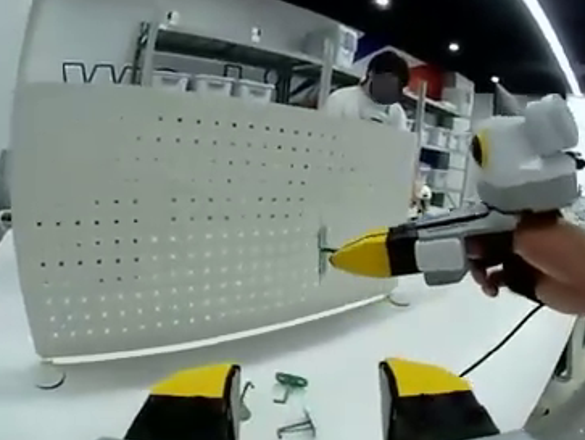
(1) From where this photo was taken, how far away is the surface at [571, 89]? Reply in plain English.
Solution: Seen from the camera, the surface at [571, 89] lies at a depth of 385.0 cm.
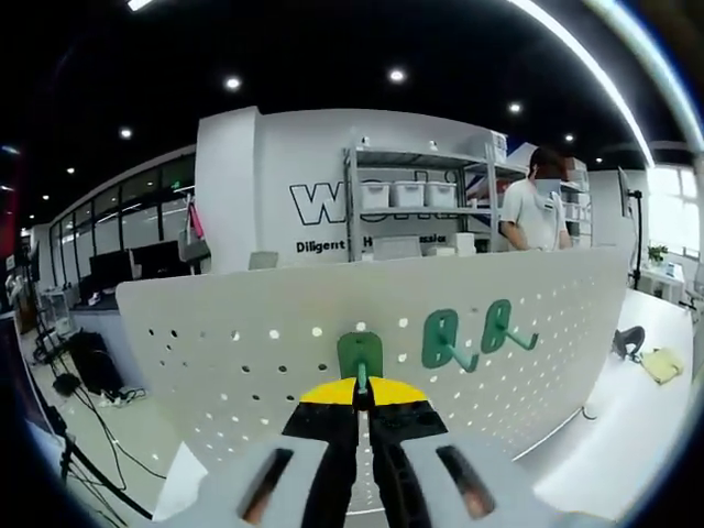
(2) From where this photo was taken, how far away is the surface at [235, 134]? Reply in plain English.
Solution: Seen from the camera, the surface at [235, 134] lies at a depth of 190.6 cm.
